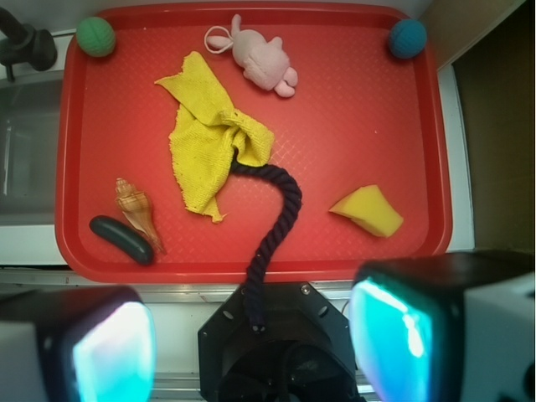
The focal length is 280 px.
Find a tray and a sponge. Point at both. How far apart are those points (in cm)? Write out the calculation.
Tray: at (360, 126), depth: about 29.1 cm
Sponge: at (368, 210), depth: about 27.0 cm
Gap across the image: about 9.0 cm
Depth gap = 29.1 - 27.0 = 2.1 cm
Total distance = sqrt(gap across the image^2 + depth gap^2) = sqrt(9.0^2 + 2.1^2) = 9.2 cm
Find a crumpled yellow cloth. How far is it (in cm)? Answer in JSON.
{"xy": [205, 138], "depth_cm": 26.9}
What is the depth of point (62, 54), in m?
0.291
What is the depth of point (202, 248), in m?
0.281
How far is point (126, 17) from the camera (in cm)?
28.0
